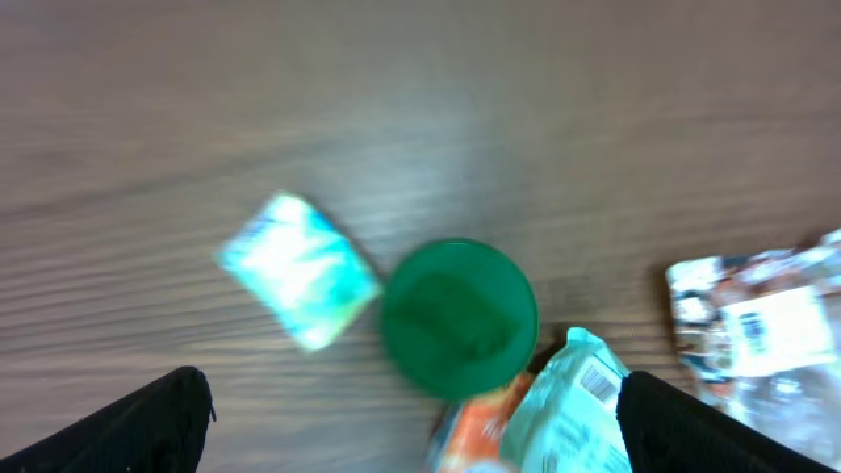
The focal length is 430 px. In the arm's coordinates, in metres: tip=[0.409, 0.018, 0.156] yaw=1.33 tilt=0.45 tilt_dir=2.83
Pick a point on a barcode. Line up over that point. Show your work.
Barcode: at (754, 329)
Going straight down, the gripper lands at: (410, 326)
Error right in the picture ≈ 0.180 m
Error up in the picture ≈ -0.010 m
Picture right, in the arm's axes = (cos(yaw), sin(yaw)) = (cos(1.33), sin(1.33)) = (0.238, 0.971)
Picture up, in the arm's axes = (-sin(yaw), cos(yaw)) = (-0.971, 0.238)
Move = error right · picture right + error up · picture up = 0.180 · (0.238, 0.971) + (-0.010) · (-0.971, 0.238) = (0.053, 0.172) m
Goal = tip + move = (0.409, 0.018) + (0.053, 0.172) = (0.462, 0.190) m
Length of the move = √(0.053² + 0.172²) = 0.180 m
Lined up already (within 0.02 m)? 0.180 ≥ 0.02, so no
